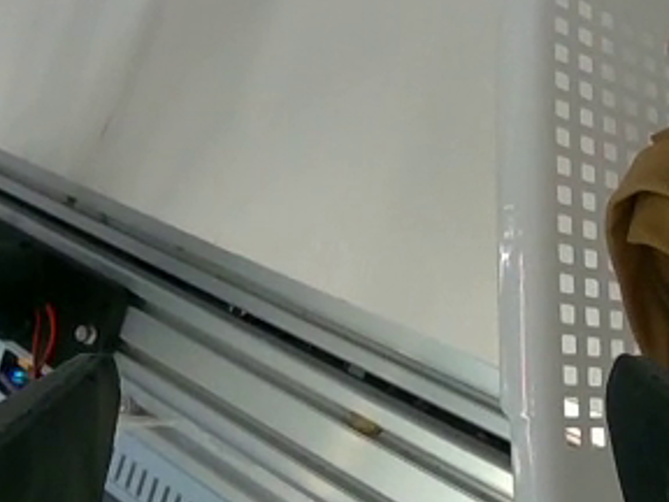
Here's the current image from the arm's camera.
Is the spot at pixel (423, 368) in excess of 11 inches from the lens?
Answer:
yes
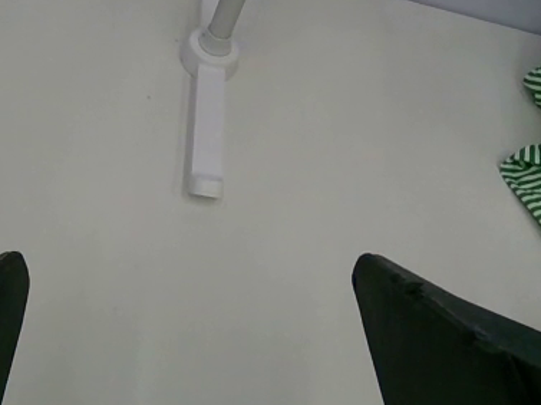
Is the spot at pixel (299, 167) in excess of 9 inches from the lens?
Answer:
yes
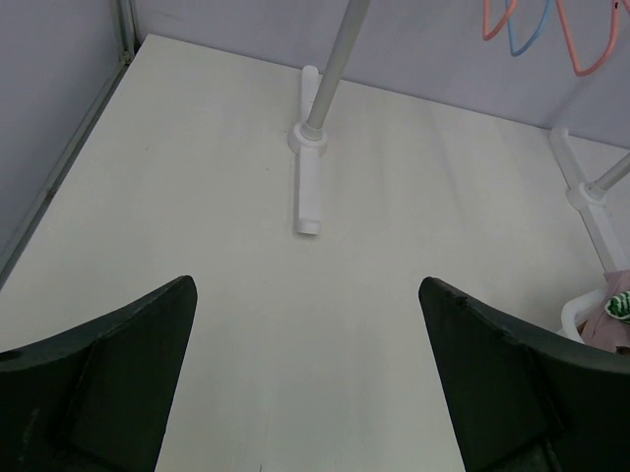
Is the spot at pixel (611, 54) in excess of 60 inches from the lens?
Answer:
no
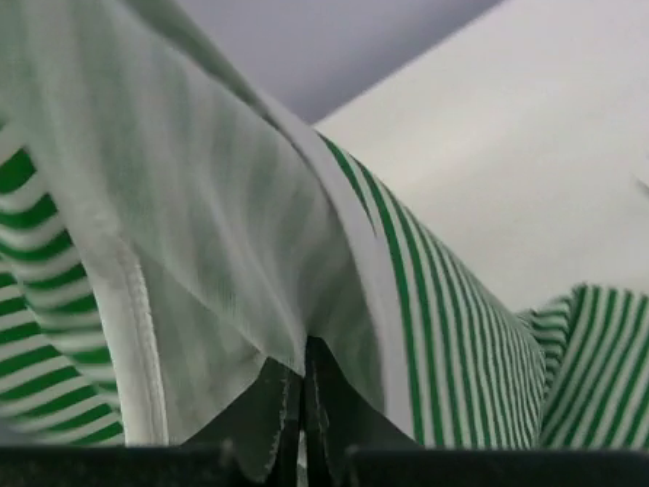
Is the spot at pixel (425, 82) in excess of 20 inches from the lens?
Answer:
yes
